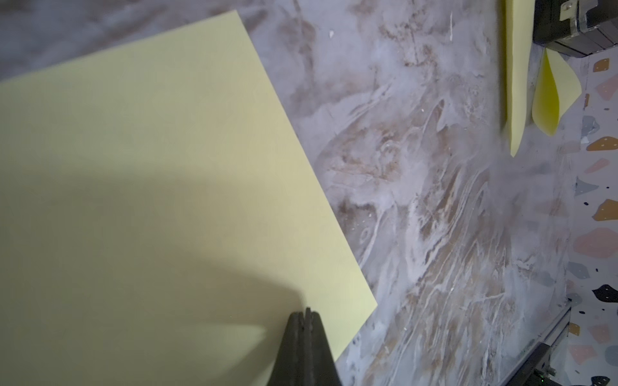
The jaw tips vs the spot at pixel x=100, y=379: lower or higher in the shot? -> higher
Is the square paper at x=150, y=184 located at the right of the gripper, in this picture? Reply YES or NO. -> NO
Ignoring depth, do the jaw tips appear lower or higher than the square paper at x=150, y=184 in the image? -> lower
